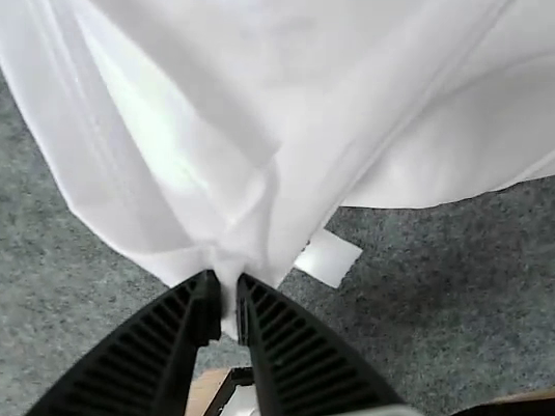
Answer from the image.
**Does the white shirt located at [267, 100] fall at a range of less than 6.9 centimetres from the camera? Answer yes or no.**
No

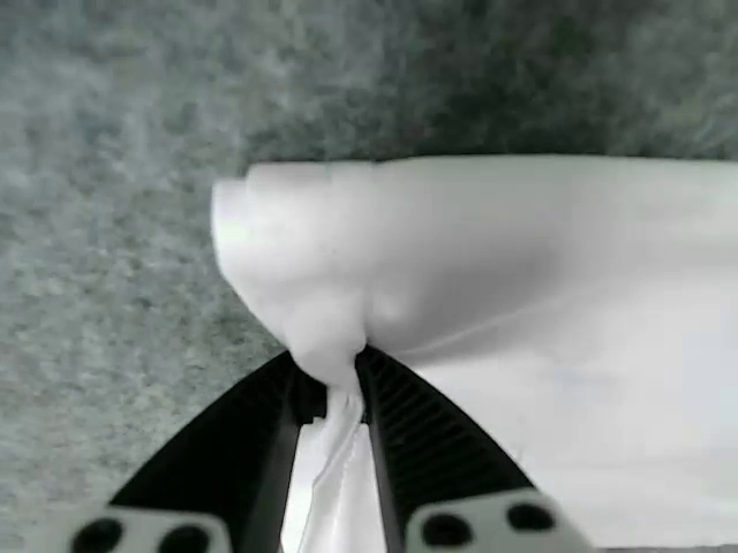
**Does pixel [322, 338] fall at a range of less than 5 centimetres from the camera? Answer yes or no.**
No

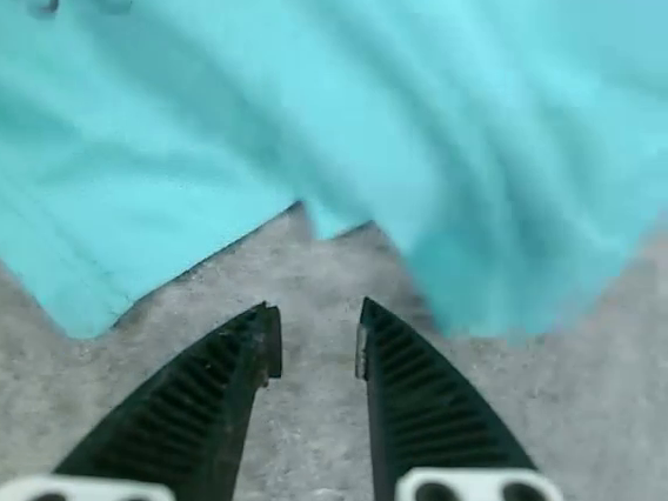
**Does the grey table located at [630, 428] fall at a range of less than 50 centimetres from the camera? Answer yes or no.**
Yes

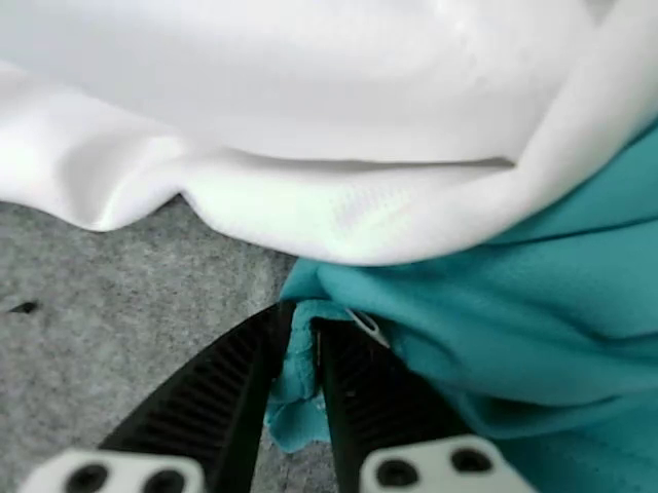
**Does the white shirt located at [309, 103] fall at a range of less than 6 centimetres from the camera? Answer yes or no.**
No

